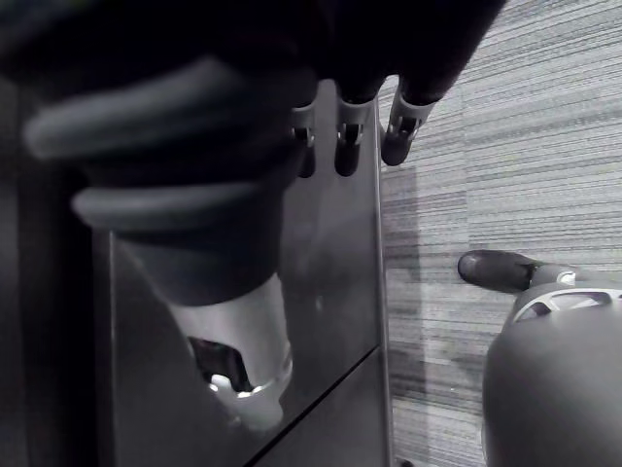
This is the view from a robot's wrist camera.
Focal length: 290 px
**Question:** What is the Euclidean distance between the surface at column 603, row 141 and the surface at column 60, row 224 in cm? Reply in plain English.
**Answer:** Roughly 68.1 cm in a straight line.

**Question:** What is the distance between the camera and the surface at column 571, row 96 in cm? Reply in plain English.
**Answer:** Somewhere near 48.0 cm.

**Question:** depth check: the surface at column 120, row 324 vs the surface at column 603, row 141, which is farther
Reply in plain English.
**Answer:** The surface at column 603, row 141 is the more distant one.

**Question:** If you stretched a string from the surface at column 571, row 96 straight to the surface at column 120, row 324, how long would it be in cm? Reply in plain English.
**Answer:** ~68.8 cm

